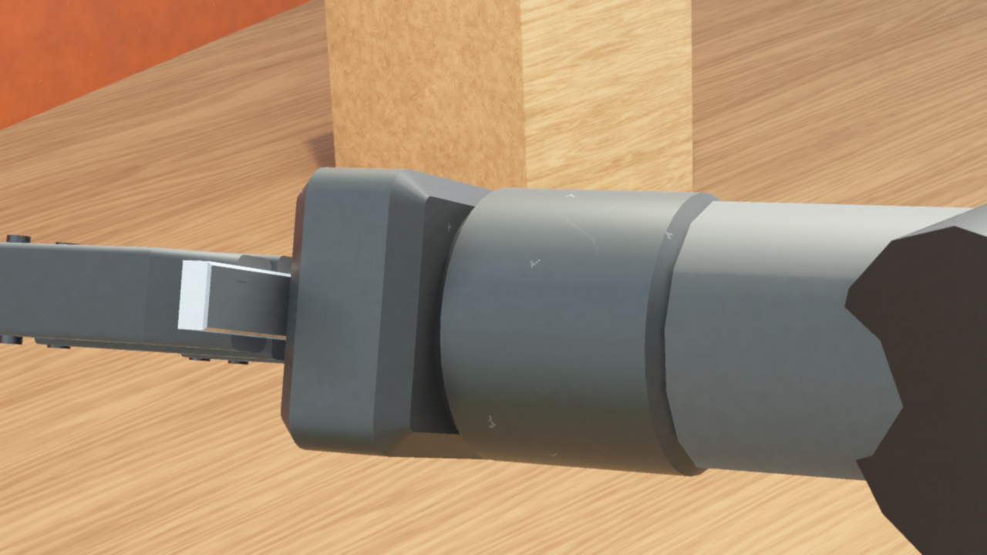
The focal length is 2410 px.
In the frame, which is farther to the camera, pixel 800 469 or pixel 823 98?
pixel 823 98

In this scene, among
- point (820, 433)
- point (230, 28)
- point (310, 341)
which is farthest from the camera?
point (230, 28)

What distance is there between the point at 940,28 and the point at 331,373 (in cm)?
402.8

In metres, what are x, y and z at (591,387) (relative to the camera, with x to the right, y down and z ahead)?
(0.017, 0.019, 0.414)

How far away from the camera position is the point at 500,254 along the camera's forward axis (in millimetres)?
424

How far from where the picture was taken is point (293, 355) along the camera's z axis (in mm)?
428

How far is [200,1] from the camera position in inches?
172.67

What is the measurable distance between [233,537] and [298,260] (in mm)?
2246

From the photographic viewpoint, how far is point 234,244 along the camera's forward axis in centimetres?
347.1

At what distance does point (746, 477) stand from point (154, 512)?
2.194 ft

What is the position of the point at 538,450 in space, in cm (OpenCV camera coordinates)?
(0.8, 3.1, 43.0)

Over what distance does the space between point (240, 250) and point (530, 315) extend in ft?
10.02

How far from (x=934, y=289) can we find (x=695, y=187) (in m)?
3.25

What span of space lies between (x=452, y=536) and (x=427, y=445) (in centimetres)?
220.8

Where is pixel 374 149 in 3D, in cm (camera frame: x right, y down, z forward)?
(-17.3, -18.6, 350.9)

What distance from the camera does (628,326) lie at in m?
0.41

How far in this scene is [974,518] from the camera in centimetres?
38.5

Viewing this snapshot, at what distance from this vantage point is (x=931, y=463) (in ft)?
1.28

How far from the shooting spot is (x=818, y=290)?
15.64 inches

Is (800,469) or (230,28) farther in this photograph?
(230,28)

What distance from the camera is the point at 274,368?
306.1cm

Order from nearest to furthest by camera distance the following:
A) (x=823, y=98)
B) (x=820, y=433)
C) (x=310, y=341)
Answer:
1. (x=820, y=433)
2. (x=310, y=341)
3. (x=823, y=98)
